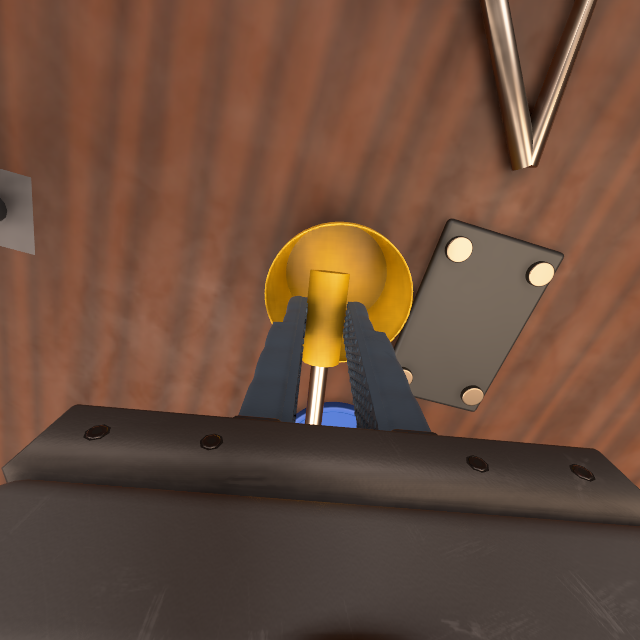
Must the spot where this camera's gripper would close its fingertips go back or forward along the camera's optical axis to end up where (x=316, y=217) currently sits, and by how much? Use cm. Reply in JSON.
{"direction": "forward", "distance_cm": 4.2}

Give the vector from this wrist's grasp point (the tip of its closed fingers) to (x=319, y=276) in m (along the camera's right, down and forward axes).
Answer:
(-0.004, -0.024, -0.011)

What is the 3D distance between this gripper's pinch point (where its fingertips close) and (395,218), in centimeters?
10.3

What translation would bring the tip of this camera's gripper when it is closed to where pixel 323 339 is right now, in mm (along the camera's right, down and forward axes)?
(-1, 15, -5)

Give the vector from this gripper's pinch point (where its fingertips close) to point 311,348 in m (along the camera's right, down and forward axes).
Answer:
(-0.009, 0.021, -0.002)

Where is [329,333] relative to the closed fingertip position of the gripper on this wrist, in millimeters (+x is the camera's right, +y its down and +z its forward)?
(2, 11, -5)

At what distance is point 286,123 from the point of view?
0.744 ft

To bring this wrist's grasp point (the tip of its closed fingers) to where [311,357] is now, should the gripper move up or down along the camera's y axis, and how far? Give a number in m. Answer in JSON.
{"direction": "down", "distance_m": 0.026}

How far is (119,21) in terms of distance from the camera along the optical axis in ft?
0.676

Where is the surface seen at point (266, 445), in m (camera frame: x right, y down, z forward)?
(-0.012, 0.027, 0.070)

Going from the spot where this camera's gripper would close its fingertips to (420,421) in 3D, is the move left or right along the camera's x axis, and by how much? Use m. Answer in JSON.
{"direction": "right", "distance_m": 0.027}

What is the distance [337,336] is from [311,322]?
19 mm

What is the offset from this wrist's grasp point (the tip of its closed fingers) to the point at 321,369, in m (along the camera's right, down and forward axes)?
(-0.003, 0.035, 0.006)

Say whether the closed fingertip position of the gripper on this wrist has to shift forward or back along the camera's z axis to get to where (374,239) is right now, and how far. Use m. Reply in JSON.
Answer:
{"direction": "forward", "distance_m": 0.043}

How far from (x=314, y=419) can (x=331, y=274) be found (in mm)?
100

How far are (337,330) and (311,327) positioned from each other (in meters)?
0.017

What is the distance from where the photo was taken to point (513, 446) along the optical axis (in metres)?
0.078

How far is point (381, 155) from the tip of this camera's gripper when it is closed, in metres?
0.127

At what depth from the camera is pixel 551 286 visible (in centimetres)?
27.0

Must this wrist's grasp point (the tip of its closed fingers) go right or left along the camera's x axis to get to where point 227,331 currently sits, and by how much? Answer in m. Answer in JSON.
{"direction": "left", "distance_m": 0.086}
